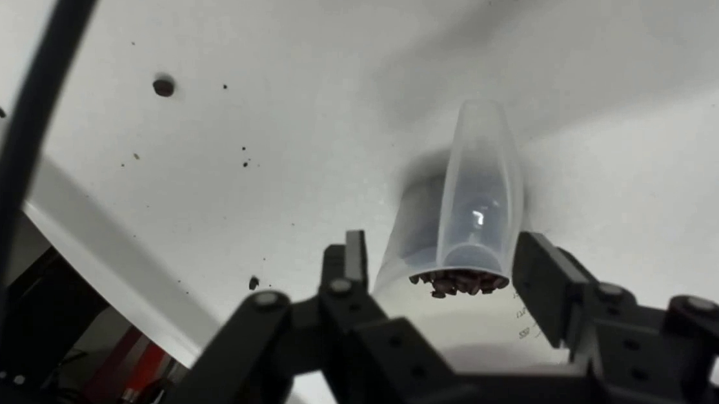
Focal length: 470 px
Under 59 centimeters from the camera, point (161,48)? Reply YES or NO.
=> YES.
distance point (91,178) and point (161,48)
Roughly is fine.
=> 11 centimeters.
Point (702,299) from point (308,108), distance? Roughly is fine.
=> 19 centimeters.
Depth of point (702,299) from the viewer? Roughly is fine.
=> 12 centimeters.
